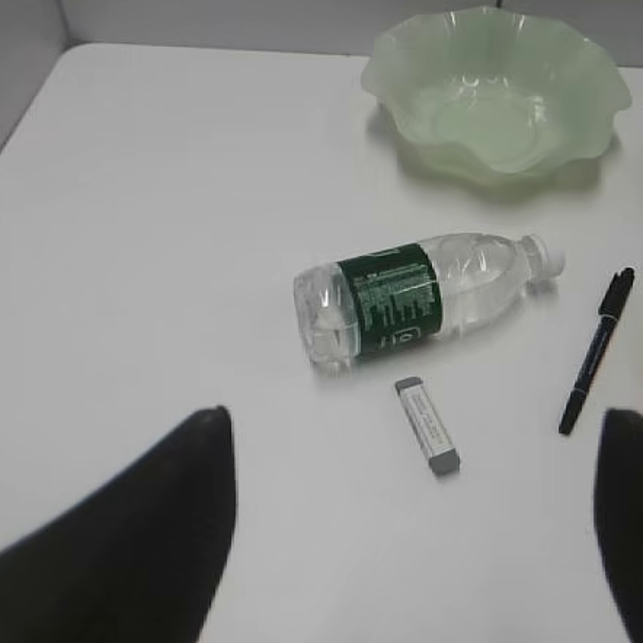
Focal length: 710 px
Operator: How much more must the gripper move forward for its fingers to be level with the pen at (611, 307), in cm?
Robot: The pen at (611, 307): 33.1 cm.
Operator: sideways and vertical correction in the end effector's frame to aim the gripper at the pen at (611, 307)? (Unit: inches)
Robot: Go 5.4 in to the right and 4.8 in down.
